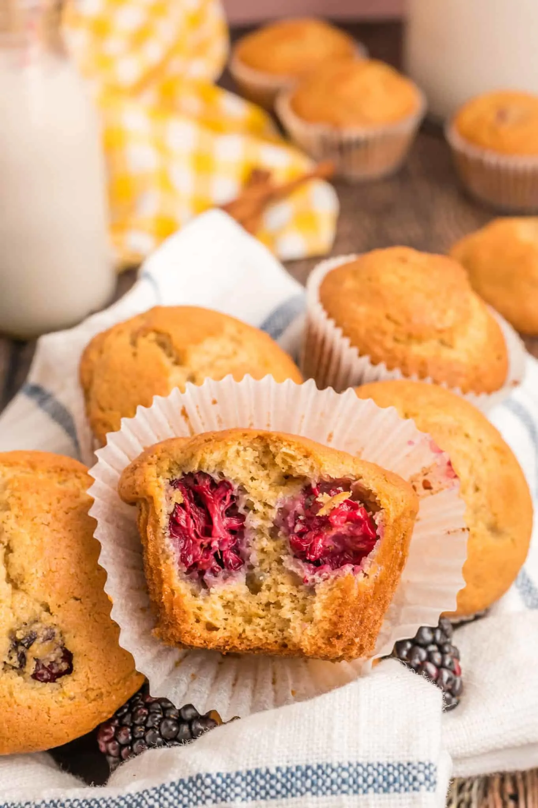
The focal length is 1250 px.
Distance (the blurred muffin in background @ 477,485, the fluted muffin wrapper @ 293,418) ... 5 centimeters
the blurred muffin in background @ 477,485 camera distance ... 32 centimeters
the muffin @ 268,543 to the fresh blackberry @ 150,726 straight line ... 5 centimeters
the fluted muffin wrapper @ 293,418 depth from viewpoint ... 33 centimeters
